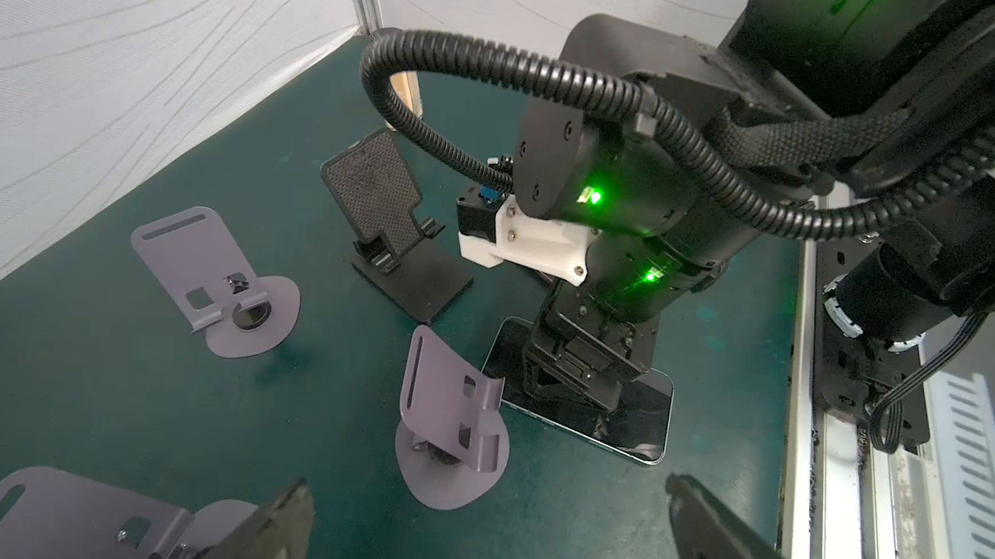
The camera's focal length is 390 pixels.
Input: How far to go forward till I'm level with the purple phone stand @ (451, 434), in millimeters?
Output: 100 millimeters
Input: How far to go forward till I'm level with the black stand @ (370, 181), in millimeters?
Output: 249 millimeters
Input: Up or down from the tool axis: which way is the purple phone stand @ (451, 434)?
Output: Down
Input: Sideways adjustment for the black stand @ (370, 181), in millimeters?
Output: Left 90 millimeters
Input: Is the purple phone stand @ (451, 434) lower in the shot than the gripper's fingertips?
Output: No
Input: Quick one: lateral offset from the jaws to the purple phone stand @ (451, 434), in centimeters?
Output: Left 1.9 centimeters
